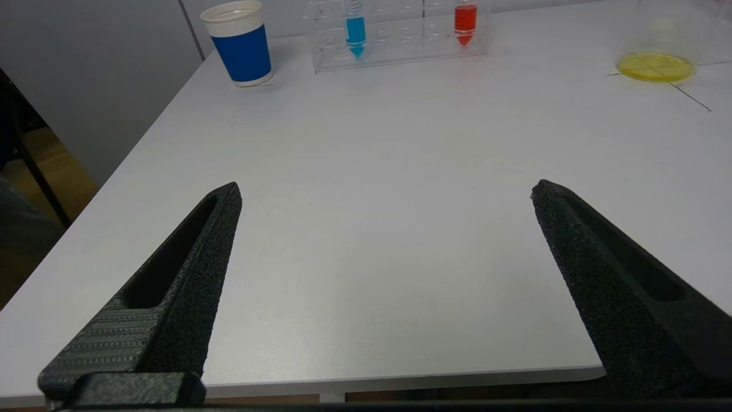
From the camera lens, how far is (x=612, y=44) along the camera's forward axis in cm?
47.7

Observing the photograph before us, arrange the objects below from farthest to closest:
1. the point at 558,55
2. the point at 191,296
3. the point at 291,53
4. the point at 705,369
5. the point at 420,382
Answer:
1. the point at 291,53
2. the point at 558,55
3. the point at 420,382
4. the point at 191,296
5. the point at 705,369

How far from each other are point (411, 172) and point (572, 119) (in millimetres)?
175

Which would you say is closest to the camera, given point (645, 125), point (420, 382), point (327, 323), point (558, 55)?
point (420, 382)

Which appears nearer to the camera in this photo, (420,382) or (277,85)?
(420,382)

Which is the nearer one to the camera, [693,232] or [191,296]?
[191,296]

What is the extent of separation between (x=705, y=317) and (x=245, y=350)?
0.218 meters

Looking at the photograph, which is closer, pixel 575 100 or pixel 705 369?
pixel 705 369

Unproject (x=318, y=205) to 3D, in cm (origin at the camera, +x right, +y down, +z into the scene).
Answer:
(-3.7, 0.2, 31.1)

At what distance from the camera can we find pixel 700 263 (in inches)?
9.07

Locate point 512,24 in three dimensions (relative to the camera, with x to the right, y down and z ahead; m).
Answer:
(0.233, -0.276, 0.567)

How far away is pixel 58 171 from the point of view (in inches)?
68.27

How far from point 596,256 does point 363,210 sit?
0.220 metres

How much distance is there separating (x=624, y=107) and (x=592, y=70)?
0.298 feet

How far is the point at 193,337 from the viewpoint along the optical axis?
83 millimetres

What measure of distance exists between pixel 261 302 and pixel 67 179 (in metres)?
1.935

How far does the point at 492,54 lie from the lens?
1.614 ft

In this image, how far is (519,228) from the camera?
0.268m

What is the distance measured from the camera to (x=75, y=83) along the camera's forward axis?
30.92 inches

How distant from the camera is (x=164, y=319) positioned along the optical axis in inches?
2.83

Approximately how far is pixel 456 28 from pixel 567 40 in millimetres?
157

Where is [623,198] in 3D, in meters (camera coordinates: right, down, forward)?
(0.198, -0.004, 0.277)

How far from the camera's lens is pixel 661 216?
26.0cm
